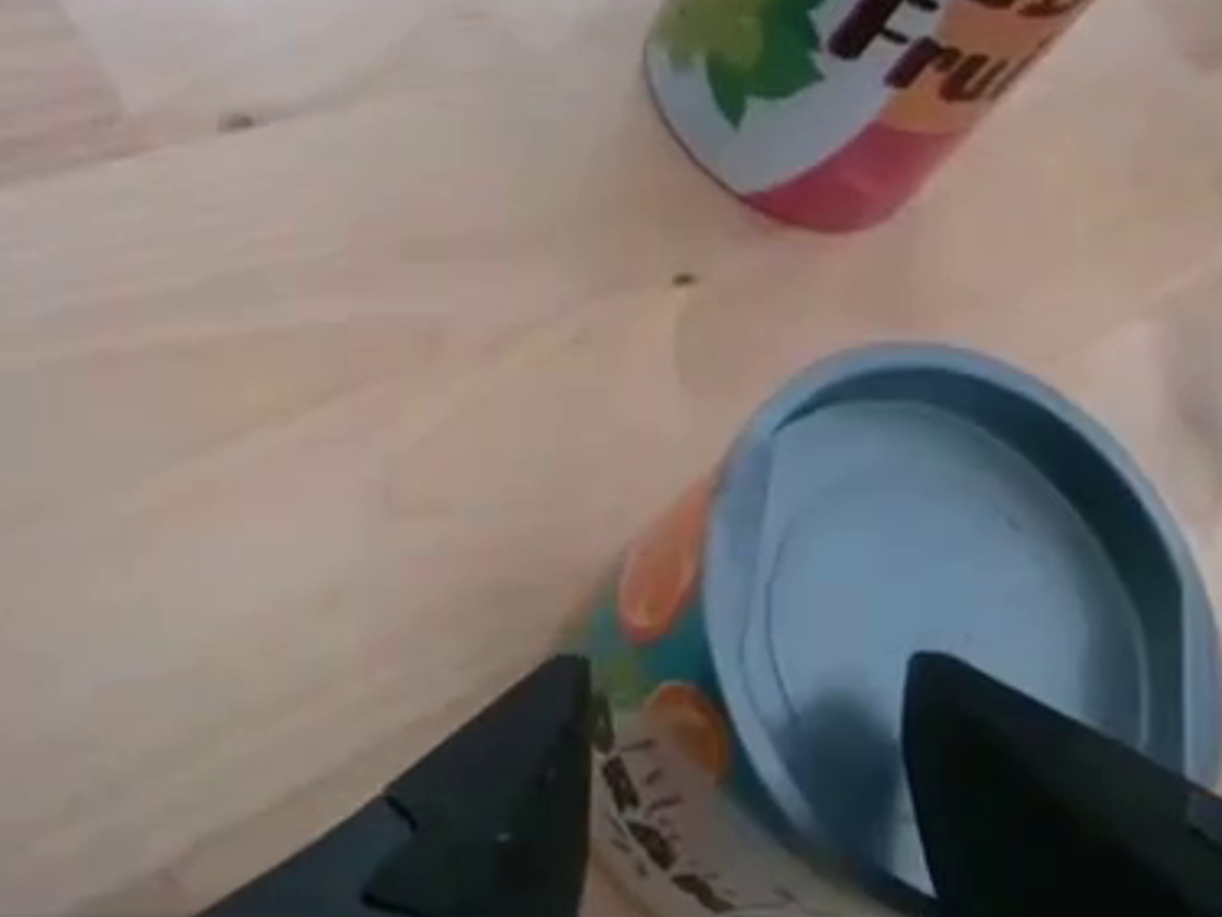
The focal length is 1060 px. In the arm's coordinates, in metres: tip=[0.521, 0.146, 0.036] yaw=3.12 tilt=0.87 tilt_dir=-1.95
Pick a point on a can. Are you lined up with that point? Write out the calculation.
Can: at (830, 60)
Where the gripper would land, going straight down: (764, 720)
Gap right in the image ≈ 0.021 m
Gap up in the image ≈ 0.112 m
Image right, in the arm's axes = (cos(yaw), sin(yaw)) = (cos(3.12), sin(3.12)) = (-1.000, 0.022)
Image up, in the arm's axes = (-sin(yaw), cos(yaw)) = (-0.022, -1.000)
Move = gap right * image right + gap up * image up = 0.021 * (-1.000, 0.022) + 0.112 * (-0.022, -1.000) = (-0.023, -0.112) m
New position = tip + move = (0.521, 0.146) + (-0.023, -0.112) = (0.498, 0.034) m
Length of the move = sqrt((-0.023)^2 + (-0.112)^2) = 0.114 m
Lined up (within 0.02 m)? 0.114 >= 0.02, so no
